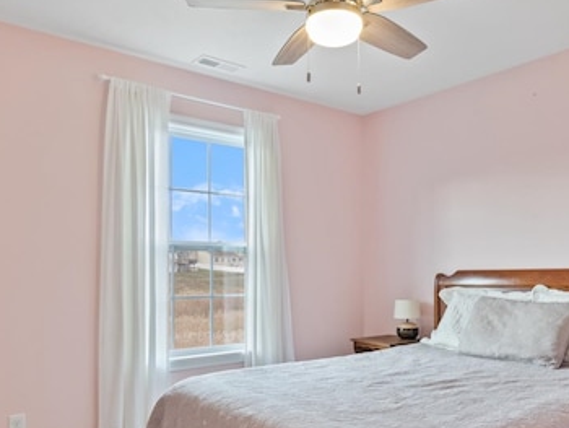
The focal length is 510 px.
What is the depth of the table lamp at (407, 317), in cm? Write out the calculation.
Edges: (407, 299), (407, 341)
Physical size ≈ 33.0 cm
Size in the image = 341 − 299 = 42 px
Depth = focal length × physical size / size in the image = 510 × 33.0 / 42 = 400.7 cm
